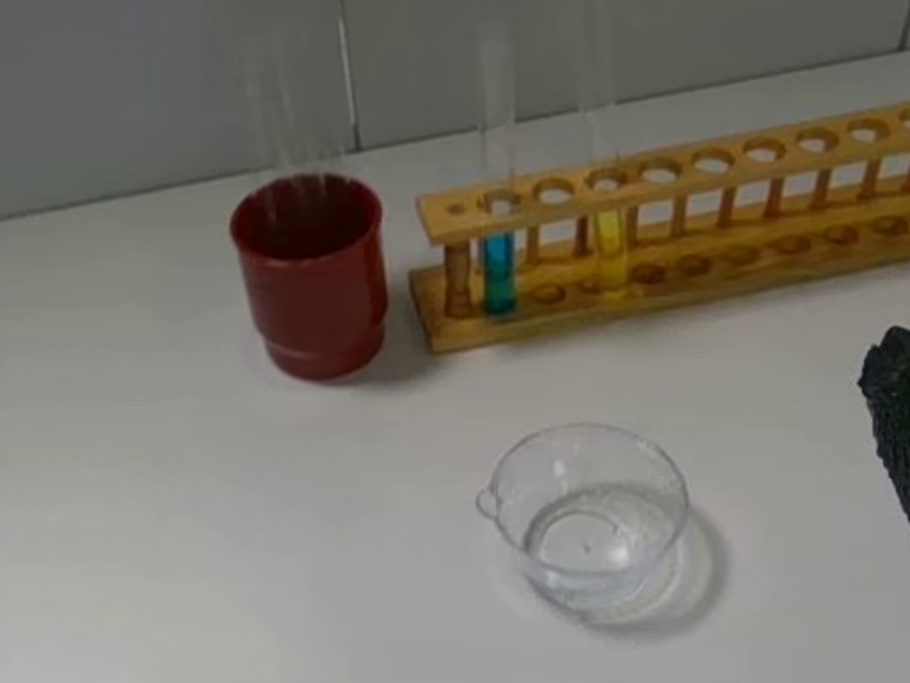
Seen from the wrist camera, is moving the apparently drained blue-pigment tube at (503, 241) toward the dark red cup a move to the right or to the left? left
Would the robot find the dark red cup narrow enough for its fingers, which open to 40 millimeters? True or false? false
